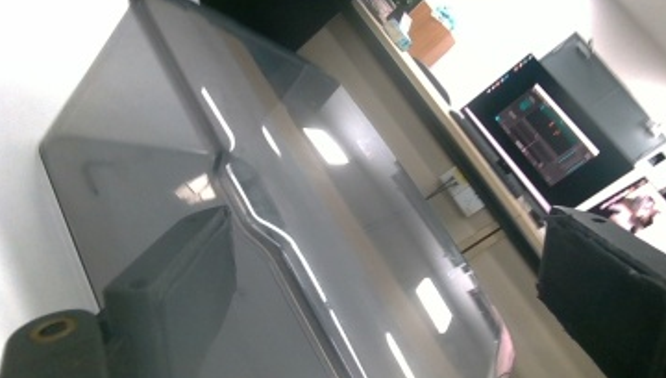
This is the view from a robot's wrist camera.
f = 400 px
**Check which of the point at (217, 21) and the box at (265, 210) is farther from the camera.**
the point at (217, 21)

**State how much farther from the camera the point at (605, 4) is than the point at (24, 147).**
roughly 312.7 cm

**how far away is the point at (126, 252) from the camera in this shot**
roughly 17.0 cm

